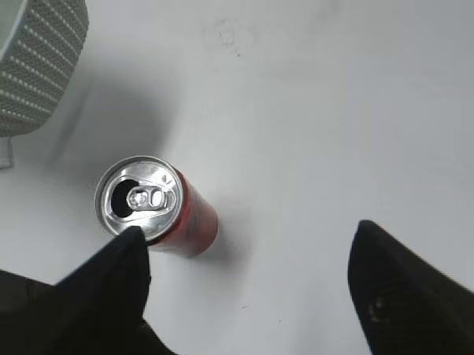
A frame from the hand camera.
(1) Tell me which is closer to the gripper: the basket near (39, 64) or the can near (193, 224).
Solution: The can.
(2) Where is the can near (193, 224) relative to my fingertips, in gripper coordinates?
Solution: Left 37 mm; down 67 mm; forward 127 mm.
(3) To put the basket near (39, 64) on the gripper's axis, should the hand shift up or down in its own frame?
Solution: Up.
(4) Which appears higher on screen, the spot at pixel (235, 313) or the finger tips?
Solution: The finger tips.
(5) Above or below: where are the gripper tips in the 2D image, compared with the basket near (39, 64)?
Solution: Below.
